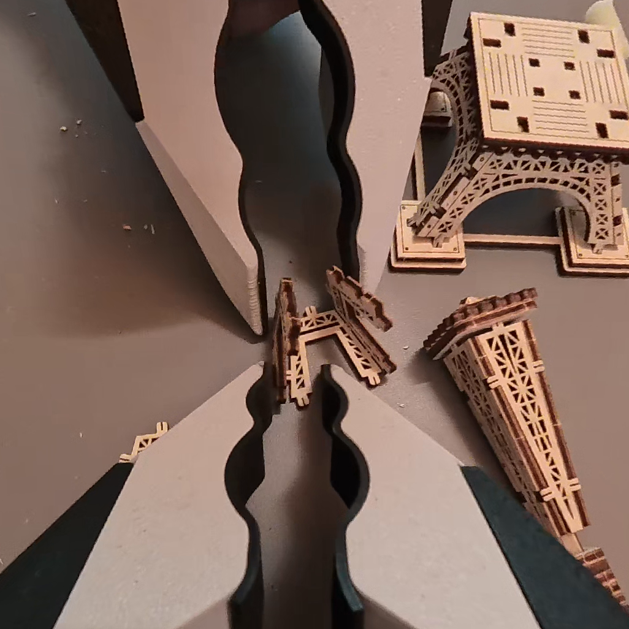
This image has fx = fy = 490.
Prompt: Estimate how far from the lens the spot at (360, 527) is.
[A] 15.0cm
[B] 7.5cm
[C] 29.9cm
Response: [B] 7.5cm

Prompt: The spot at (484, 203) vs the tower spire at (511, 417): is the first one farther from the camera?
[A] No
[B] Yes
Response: [B] Yes

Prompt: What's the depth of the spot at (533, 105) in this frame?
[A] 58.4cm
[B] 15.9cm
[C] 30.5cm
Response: [B] 15.9cm

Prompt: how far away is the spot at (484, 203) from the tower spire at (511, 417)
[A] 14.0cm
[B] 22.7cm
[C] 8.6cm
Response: [C] 8.6cm

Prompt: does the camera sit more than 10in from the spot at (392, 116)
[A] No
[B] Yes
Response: [A] No

